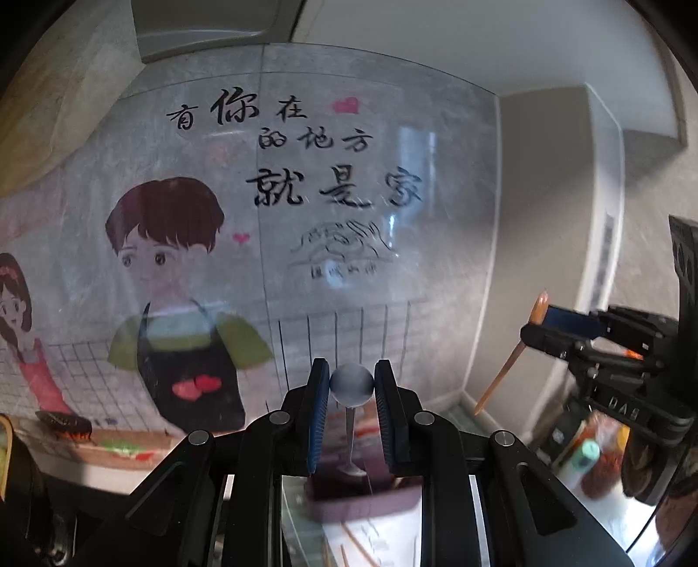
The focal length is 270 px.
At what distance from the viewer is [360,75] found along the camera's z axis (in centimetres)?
26.9

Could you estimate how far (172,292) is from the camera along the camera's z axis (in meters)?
0.29

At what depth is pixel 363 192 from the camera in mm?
334

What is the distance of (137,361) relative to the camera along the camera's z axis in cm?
30.0

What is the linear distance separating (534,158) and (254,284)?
0.47 meters

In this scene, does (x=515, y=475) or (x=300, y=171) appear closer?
(x=515, y=475)

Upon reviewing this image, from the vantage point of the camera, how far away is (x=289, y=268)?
1.109 ft

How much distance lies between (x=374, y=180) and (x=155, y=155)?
0.934 feet

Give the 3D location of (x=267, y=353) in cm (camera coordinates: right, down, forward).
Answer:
(-11.9, 8.4, 37.0)

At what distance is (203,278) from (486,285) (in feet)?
1.59

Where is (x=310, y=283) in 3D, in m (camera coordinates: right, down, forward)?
(-0.052, -0.016, 0.355)

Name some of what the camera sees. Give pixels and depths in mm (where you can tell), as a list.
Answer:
- metal spoon (351, 387): 111 mm
- cartoon sticker (175, 305): 299 mm
- wooden spoon (508, 364)
- mauve tray (362, 497): 296 mm

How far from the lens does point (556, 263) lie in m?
0.32

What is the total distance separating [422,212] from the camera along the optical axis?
373 mm

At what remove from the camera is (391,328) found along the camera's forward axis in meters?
0.43

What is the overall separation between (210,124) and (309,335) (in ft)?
1.03

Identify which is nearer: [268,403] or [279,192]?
[279,192]

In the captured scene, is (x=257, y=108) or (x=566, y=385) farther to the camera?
(x=566, y=385)
